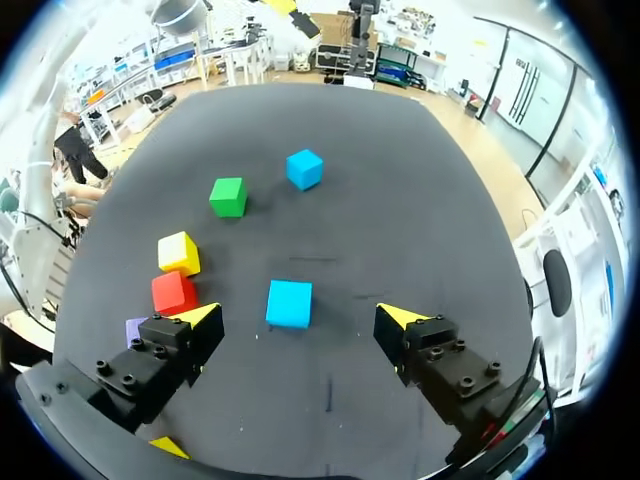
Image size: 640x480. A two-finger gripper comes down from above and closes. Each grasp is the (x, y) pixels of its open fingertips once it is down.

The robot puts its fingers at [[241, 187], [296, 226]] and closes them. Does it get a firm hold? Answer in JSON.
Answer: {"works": false, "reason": "finger_hits_object"}

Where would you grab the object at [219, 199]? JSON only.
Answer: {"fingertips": [[203, 223], [257, 183]]}

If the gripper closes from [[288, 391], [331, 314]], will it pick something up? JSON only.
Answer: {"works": false, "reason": "slips"}

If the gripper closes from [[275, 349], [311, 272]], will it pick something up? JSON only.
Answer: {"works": true}

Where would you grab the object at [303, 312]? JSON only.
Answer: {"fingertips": [[258, 306], [323, 310]]}

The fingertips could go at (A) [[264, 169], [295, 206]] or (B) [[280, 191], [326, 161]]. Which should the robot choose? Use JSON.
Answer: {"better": "B", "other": "misses"}

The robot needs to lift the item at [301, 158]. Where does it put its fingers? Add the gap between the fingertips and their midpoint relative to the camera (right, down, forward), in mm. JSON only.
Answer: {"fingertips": [[277, 188], [327, 162]], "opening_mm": 75, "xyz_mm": [-2, -68, 242]}

